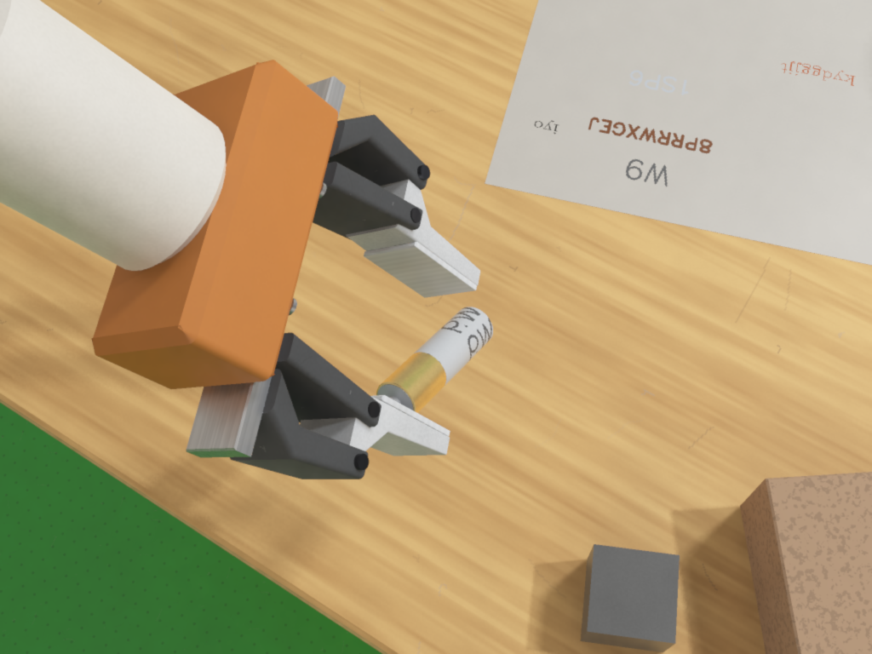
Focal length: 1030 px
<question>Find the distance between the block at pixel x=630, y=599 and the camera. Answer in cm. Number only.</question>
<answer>37.0</answer>
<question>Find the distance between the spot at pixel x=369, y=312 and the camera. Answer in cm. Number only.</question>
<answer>45.1</answer>
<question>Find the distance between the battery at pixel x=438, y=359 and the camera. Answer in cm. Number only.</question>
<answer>32.3</answer>
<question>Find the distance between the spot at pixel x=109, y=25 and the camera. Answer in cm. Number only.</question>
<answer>52.1</answer>
